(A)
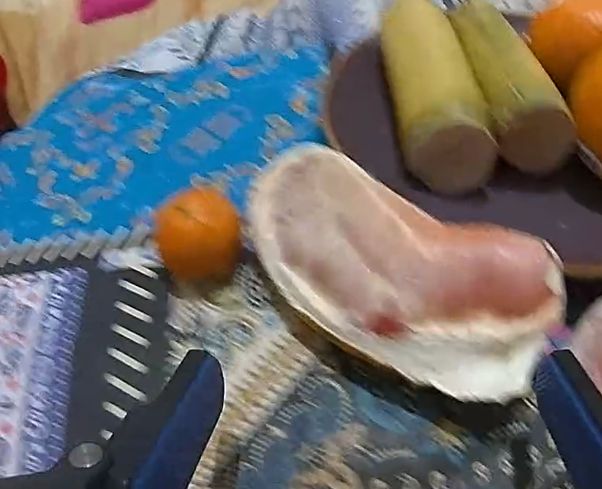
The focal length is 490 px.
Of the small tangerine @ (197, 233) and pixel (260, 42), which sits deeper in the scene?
Pixel (260, 42) is farther.
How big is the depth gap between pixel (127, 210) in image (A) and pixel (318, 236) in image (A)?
It's 5.1 centimetres deeper.
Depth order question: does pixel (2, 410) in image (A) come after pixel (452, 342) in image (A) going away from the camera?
yes
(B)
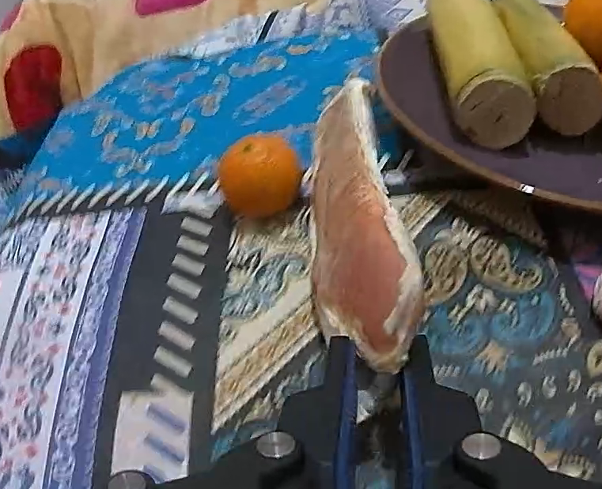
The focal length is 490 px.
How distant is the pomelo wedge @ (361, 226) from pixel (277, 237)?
About 6.0 centimetres.
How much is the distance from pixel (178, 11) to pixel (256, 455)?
It's about 48.4 centimetres.
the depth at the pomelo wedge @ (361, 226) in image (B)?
It's roughly 13.0 centimetres from the lens.
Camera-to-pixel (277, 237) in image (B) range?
I'd say 18.4 centimetres.
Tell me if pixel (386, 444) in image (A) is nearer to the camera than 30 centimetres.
yes
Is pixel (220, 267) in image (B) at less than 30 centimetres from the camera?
yes
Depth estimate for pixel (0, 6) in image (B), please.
That's 132.9 centimetres.
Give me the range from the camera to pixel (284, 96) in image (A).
Close to 23.6 centimetres.
